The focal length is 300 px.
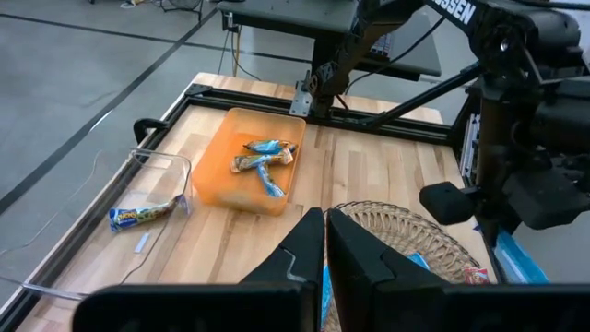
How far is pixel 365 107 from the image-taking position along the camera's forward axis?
2.878ft

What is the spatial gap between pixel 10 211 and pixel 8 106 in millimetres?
1053

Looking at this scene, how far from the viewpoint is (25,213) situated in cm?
150.5

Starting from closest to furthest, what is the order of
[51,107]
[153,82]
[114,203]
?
[114,203]
[51,107]
[153,82]

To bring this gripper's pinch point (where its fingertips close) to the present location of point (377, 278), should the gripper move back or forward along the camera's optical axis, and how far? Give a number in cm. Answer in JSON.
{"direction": "back", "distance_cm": 5.0}

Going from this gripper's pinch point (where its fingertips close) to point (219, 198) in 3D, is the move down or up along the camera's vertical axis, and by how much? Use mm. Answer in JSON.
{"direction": "down", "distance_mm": 37}

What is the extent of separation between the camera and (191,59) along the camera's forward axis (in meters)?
2.788

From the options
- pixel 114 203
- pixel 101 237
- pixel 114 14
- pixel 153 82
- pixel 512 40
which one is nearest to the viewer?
pixel 512 40

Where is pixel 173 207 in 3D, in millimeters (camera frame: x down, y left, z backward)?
(72, 230, -553)

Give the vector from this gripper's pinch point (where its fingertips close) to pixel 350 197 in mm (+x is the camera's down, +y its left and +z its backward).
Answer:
(42, -102, -521)

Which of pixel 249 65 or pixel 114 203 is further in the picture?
pixel 249 65

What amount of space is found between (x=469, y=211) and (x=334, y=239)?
0.317 metres

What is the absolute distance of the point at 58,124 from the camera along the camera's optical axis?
2.009 meters

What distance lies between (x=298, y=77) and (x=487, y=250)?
2405 millimetres

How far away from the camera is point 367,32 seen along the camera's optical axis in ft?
1.688

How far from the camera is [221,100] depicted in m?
0.827

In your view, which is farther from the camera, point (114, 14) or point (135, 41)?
point (114, 14)

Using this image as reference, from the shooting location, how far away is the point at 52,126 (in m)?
1.982

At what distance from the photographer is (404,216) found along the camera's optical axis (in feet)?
1.974

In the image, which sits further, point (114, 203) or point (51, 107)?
point (51, 107)

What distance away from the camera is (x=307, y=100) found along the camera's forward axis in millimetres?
833

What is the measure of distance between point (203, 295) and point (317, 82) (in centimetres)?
73.5

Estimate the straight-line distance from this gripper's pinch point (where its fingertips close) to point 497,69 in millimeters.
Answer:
291

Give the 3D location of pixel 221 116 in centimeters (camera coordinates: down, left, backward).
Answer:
(-13.8, 20.1, -79.1)

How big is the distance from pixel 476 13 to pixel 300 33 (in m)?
0.770

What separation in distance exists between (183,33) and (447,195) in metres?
3.484

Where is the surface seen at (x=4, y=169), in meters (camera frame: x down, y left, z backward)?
(0.002, 1.683, -1.696)
